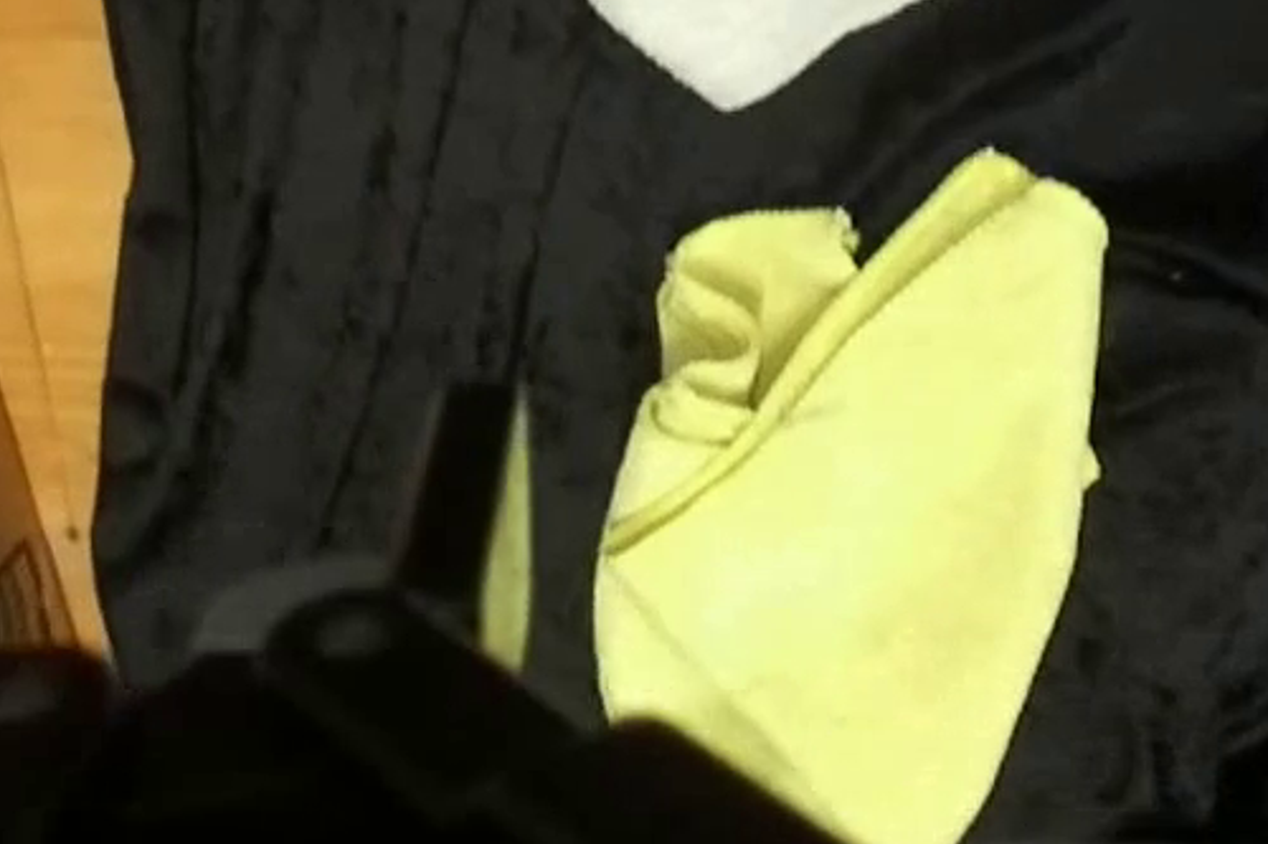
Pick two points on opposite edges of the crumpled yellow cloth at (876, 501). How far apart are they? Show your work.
Real size ≈ 12.3 cm
Edges: (626, 442), (1075, 548)
Size in pixels = √((1075 − 626)² + (548 − 442)²) = 461 px
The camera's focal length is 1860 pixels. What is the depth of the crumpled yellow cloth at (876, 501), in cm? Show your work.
Distance from the camera = focal length × real size ÷ size in pixels = 1860 × 12.3 ÷ 461 = 49.6 cm
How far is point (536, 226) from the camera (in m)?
0.51
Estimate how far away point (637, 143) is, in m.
0.50
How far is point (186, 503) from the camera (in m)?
0.54
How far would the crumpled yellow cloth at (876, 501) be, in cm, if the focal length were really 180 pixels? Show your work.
Distance from the camera = focal length × real size ÷ size in pixels = 180 × 12.3 ÷ 461 = 4.8 cm
